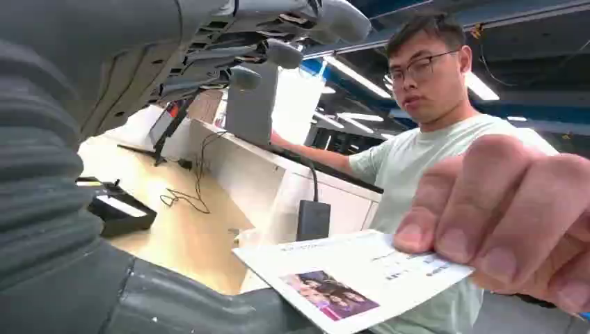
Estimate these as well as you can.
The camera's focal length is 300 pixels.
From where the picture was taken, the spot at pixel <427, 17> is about 62.5 centimetres away.
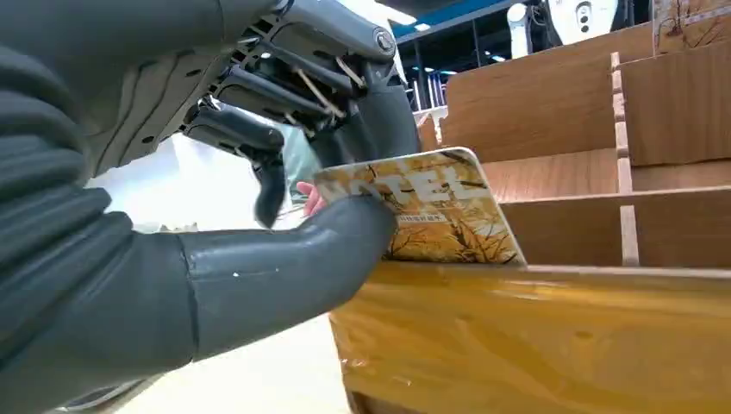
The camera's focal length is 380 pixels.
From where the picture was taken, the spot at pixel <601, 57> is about 22.9 centimetres away.
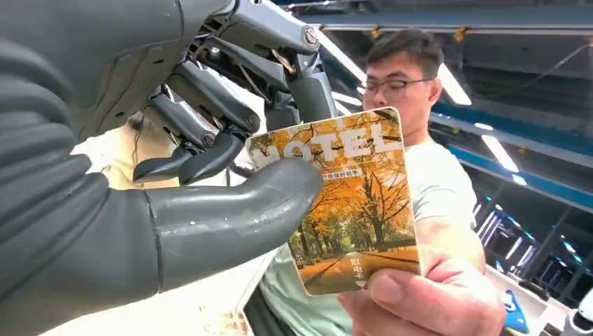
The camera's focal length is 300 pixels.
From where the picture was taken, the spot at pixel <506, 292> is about 207.9 centimetres away.
